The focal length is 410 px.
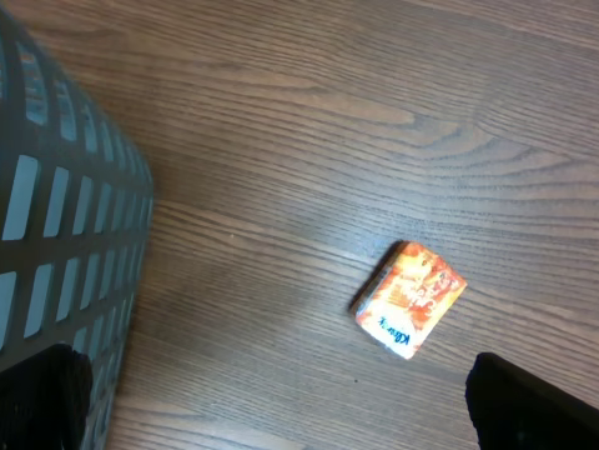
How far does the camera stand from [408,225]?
0.336 m

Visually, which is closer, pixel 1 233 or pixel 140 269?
pixel 1 233

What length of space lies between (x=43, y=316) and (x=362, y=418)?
0.884ft

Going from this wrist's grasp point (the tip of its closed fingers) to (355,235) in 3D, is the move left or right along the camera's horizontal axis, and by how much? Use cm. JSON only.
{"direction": "right", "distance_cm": 5.1}

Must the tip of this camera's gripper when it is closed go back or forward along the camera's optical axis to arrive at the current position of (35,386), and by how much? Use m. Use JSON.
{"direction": "back", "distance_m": 0.019}

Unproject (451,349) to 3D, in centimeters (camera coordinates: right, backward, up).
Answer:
(12.3, -33.6, -10.1)

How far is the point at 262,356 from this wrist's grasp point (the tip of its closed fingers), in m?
0.249

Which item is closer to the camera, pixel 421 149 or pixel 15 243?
pixel 15 243

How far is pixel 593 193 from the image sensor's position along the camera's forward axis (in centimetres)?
34.2

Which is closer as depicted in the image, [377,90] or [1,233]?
[1,233]

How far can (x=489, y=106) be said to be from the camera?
34.0cm

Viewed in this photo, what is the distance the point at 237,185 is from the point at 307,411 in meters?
0.194

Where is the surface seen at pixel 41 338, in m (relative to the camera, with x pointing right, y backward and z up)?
(-0.097, -0.145, -0.042)

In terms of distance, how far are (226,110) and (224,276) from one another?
137 millimetres

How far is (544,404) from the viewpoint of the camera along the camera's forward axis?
0.072 meters

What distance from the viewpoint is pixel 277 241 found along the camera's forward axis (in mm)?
332

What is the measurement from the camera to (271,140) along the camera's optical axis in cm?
33.3

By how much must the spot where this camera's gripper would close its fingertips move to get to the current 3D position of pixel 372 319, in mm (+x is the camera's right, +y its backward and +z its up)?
(61, -215, -37)

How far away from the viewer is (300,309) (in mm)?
332

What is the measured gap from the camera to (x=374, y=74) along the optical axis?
336mm

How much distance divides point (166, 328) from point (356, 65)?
10.50 inches

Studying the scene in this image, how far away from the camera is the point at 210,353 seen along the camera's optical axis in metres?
0.330

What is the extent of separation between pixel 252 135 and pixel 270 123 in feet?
0.058

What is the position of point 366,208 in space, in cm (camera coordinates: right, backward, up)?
(5.4, -33.5, 1.4)

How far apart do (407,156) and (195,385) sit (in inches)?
10.10
